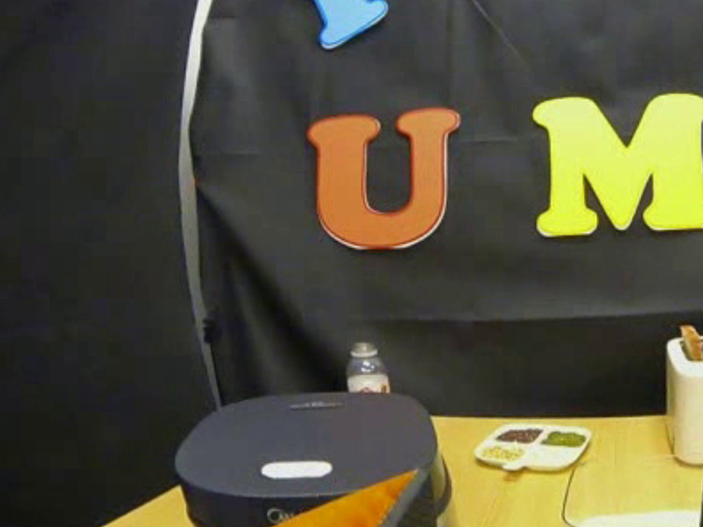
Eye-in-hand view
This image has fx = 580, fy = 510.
distance from camera to the point at (305, 356) ... 45.9 inches
the point at (356, 405) camera range ... 20.9 inches
estimated depth of the point at (218, 253) ... 48.2 inches
camera range to the point at (528, 356) ... 38.4 inches
